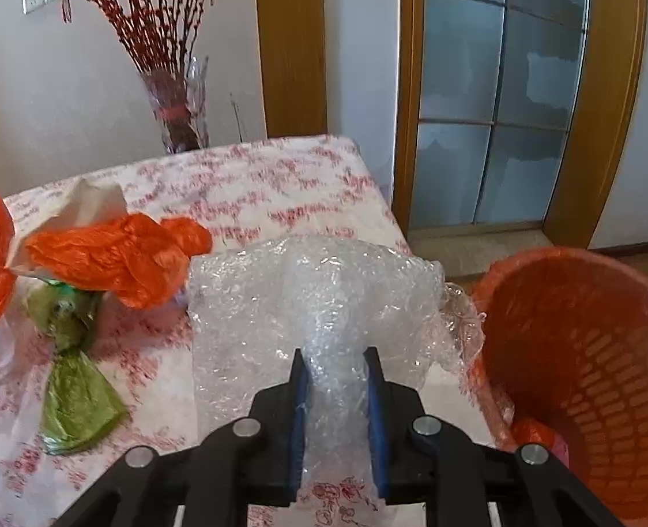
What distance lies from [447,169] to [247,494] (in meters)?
1.497

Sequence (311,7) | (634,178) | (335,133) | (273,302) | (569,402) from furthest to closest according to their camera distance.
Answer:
1. (634,178)
2. (335,133)
3. (311,7)
4. (569,402)
5. (273,302)

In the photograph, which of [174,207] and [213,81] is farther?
[213,81]

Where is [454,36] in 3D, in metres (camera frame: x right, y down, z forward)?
(0.465, -0.832, 1.032)

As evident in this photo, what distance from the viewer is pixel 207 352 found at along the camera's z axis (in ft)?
0.438

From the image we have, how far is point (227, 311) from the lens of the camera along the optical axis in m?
0.134

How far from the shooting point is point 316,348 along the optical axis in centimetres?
10.6

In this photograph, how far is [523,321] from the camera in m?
0.334

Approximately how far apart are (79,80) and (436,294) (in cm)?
106.7

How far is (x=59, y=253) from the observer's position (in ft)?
0.635

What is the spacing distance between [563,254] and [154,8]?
67.3cm

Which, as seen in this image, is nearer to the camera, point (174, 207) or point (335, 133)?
point (174, 207)

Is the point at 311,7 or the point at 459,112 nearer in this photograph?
the point at 311,7

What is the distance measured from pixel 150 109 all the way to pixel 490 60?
3.935 feet

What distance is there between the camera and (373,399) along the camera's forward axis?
3.48 inches

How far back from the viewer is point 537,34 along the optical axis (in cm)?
101.2

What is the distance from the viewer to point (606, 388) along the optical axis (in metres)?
0.308

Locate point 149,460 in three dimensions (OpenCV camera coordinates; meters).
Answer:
(-0.038, 0.042, 0.061)

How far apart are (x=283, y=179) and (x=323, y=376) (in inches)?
13.26

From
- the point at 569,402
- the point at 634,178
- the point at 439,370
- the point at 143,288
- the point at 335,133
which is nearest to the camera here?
the point at 439,370

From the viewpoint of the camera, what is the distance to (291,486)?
0.202 ft

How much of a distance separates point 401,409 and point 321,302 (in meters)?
0.045

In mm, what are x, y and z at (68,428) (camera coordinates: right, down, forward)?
(-156, 97, 156)
